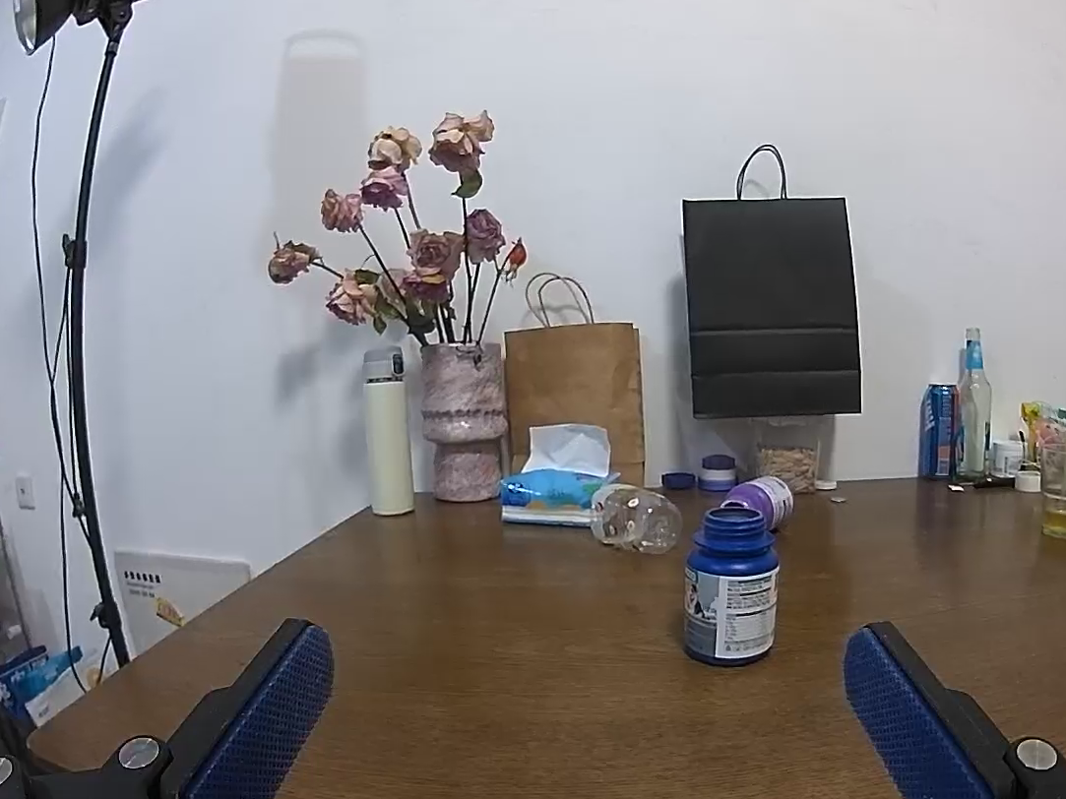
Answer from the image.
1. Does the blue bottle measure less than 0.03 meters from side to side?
No.
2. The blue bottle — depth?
0.370 meters.
